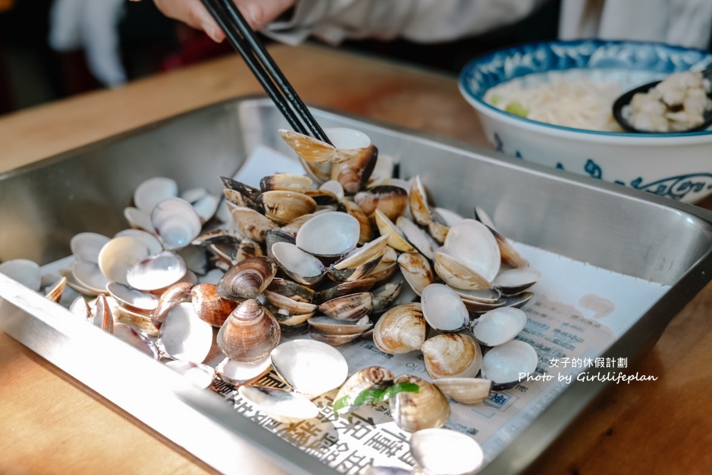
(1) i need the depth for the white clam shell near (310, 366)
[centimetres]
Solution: 44.1 cm
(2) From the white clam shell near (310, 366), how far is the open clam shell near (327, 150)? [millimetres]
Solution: 108 mm
